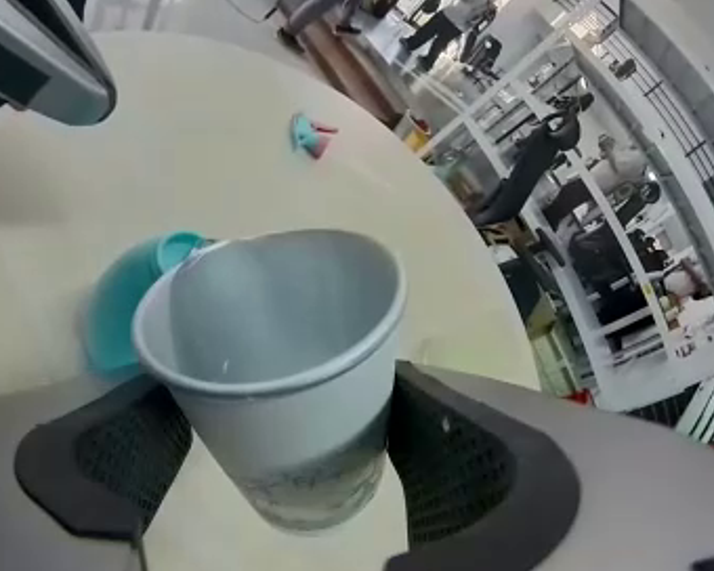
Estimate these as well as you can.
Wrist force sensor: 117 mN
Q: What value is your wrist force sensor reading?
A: 117 mN
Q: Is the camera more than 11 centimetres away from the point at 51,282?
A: Yes.
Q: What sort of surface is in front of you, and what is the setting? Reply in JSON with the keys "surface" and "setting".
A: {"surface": "pale table with a rounded edge", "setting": "indoor workspace"}
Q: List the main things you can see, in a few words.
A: Paper cup, teal object, small teal and pink item, table, shelving
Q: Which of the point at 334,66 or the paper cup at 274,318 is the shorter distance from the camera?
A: The paper cup at 274,318.
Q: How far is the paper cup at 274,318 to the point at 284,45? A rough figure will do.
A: 292 centimetres.
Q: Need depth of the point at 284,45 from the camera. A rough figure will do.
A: 213 centimetres.
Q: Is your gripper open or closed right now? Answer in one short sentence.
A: My gripper is partly open, with its jaws on either side of a cup.
